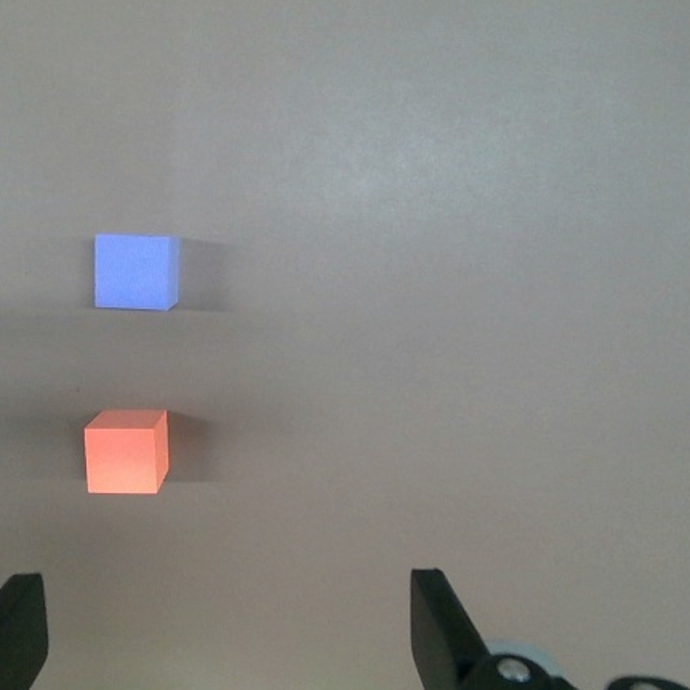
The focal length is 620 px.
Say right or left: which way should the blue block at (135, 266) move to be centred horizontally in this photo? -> right
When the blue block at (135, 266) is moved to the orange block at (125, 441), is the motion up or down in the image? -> down
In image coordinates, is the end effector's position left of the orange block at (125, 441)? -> no
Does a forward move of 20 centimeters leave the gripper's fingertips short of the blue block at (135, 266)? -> yes
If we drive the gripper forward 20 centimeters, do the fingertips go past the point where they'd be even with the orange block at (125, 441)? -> no
